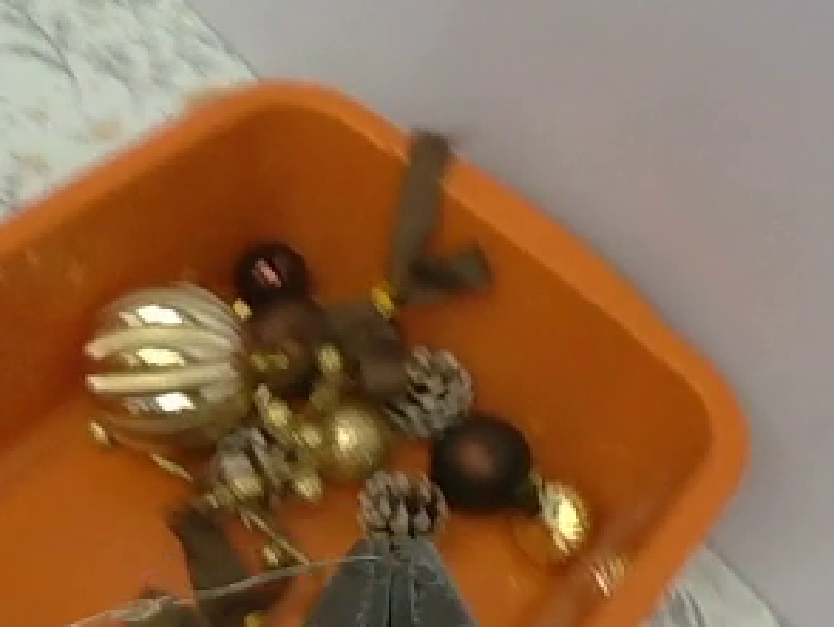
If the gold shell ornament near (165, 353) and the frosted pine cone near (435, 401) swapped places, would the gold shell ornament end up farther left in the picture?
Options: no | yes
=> no
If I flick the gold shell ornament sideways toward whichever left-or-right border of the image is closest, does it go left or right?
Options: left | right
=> left
